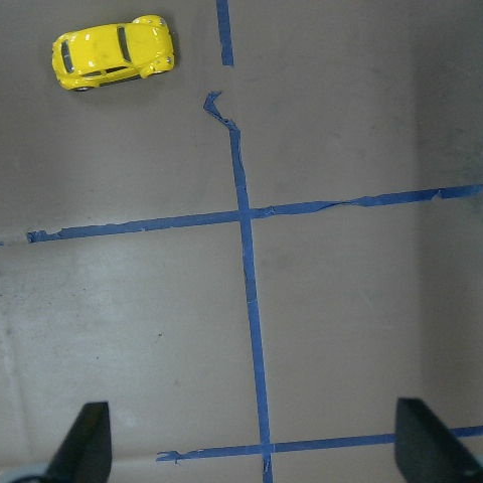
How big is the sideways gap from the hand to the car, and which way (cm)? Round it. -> 11 to the left
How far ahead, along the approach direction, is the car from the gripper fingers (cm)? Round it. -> 24
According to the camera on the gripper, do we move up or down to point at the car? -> up
